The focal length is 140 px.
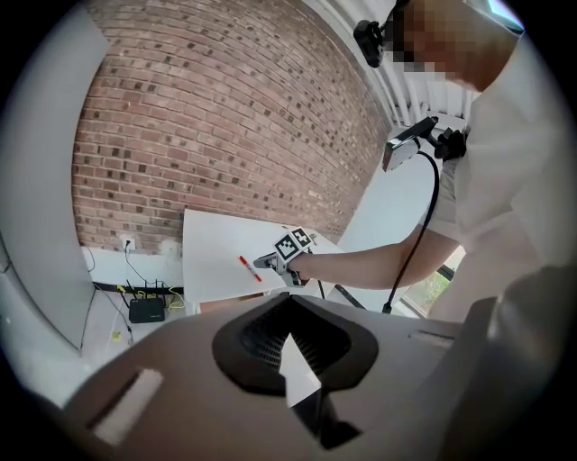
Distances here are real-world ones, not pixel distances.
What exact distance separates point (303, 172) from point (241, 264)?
878 millimetres

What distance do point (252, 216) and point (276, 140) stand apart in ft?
1.883

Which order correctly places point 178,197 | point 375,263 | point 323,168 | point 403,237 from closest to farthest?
1. point 375,263
2. point 178,197
3. point 323,168
4. point 403,237

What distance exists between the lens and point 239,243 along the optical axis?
0.649 m

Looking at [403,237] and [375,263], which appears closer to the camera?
[375,263]

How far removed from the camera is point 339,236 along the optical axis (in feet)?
6.581

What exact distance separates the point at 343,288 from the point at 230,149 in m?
2.179

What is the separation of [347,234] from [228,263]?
6.233 ft

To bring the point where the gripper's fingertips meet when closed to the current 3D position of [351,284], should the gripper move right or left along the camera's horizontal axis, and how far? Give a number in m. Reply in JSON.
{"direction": "right", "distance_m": 0.148}

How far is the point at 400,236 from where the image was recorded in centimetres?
145.9

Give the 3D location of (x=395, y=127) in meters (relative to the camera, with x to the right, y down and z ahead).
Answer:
(1.638, -1.541, 1.462)

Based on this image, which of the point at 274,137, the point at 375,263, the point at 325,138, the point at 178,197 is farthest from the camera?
the point at 325,138

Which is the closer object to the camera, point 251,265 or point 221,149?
point 251,265

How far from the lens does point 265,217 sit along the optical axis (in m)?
1.083

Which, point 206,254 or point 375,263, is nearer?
point 375,263

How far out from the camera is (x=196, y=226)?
59.4 cm

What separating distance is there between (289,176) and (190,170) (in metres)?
0.685

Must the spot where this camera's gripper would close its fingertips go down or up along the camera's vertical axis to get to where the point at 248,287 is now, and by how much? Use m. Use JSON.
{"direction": "down", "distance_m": 0.150}

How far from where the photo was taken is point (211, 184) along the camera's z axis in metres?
0.741

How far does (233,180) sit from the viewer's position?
806 millimetres

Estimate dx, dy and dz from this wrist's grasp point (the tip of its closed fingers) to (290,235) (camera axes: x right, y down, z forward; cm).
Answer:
(-0.1, -3.4, 23.7)

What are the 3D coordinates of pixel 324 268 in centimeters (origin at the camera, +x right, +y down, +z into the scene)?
(9.0, 10.2, 32.6)

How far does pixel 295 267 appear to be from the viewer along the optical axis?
1.173 feet

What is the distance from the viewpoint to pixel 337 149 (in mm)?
1144

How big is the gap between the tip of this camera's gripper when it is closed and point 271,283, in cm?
42.8

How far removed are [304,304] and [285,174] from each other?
101.4cm

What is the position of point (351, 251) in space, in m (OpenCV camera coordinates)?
(0.956, 0.359, 1.934)
